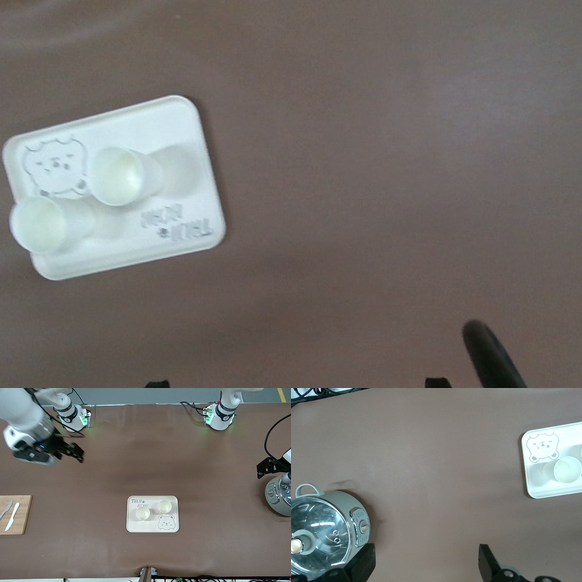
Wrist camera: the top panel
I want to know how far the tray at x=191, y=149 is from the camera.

Roughly 60.9cm.

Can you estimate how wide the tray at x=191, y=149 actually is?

Approximately 26.1cm.

